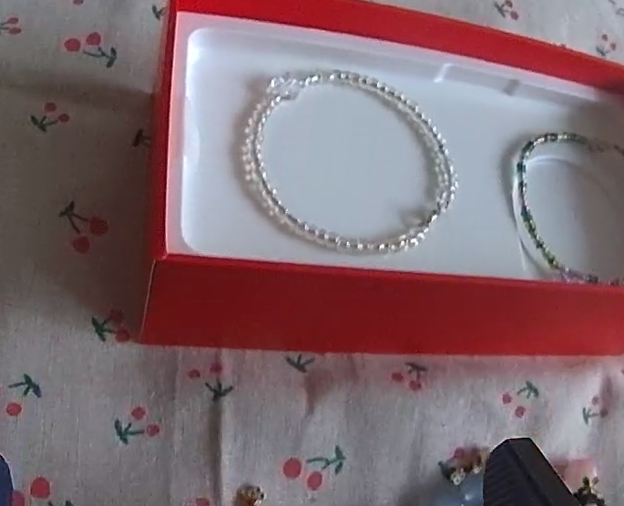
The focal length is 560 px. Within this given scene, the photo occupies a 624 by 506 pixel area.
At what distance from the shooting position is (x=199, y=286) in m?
0.154

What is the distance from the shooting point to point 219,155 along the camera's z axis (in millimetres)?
180

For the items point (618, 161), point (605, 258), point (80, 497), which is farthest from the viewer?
point (618, 161)

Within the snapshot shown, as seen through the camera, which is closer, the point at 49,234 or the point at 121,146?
the point at 49,234

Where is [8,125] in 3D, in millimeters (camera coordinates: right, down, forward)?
(-98, -42, 197)

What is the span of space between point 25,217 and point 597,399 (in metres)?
0.203

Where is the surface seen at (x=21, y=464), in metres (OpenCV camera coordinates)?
(-0.076, 0.057, 0.159)

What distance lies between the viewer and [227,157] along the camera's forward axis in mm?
181

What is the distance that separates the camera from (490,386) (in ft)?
0.690

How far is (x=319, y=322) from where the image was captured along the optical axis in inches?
7.01

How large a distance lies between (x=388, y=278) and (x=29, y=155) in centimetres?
12.0

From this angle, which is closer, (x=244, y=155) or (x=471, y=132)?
(x=244, y=155)

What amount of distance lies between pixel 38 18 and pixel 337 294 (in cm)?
15.3

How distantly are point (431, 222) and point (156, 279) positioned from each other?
0.270ft

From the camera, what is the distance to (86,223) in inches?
7.61

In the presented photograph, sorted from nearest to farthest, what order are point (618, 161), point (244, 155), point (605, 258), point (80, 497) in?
point (80, 497) → point (244, 155) → point (605, 258) → point (618, 161)

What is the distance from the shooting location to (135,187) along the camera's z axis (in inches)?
8.07

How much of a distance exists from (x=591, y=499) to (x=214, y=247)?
14.9 centimetres

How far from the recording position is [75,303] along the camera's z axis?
18.2cm

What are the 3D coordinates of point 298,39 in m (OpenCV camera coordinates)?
(-0.004, -0.066, 0.198)

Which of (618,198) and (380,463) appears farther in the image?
(618,198)

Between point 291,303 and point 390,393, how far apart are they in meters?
0.055

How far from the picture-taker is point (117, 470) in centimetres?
16.8
